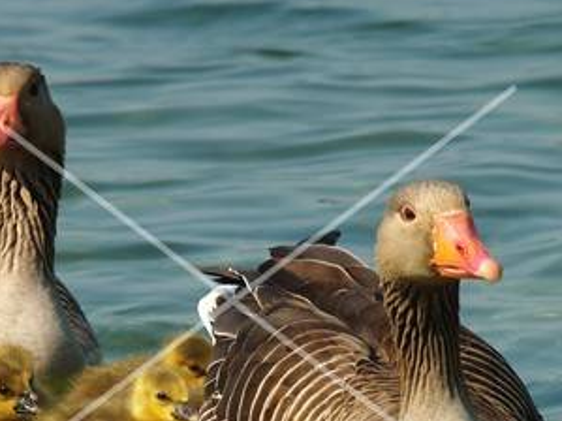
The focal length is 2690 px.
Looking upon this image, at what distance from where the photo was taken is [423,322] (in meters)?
10.8

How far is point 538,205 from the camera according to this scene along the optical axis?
16572mm

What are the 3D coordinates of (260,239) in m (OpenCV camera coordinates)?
(-0.12, 0.17, 15.89)

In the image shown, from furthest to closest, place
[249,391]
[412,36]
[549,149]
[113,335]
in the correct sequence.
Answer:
[412,36]
[549,149]
[113,335]
[249,391]

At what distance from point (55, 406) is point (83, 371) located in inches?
19.5

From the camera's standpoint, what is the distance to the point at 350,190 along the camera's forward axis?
1702 centimetres

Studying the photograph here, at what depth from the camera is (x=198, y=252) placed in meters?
15.7

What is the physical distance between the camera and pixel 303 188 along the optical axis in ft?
56.3

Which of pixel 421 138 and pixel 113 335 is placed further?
pixel 421 138

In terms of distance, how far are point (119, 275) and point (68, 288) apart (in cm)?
45

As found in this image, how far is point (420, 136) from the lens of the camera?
18500 millimetres

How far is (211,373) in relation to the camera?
12.3 meters

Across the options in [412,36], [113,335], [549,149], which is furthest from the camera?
[412,36]

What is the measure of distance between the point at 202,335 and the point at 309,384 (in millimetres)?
1815

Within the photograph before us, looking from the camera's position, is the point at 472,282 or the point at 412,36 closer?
the point at 472,282

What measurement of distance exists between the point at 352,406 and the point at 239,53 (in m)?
10.4

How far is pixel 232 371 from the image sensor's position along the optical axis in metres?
11.9

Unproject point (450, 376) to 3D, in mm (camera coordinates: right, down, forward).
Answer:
(674, 662, 10724)

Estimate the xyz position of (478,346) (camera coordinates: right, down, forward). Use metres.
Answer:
(0.86, 0.60, 11.77)

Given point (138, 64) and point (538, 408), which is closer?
point (538, 408)

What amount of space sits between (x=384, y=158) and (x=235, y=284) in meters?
5.63

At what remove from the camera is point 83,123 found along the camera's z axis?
19275 millimetres

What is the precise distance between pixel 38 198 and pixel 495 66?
25.3 feet
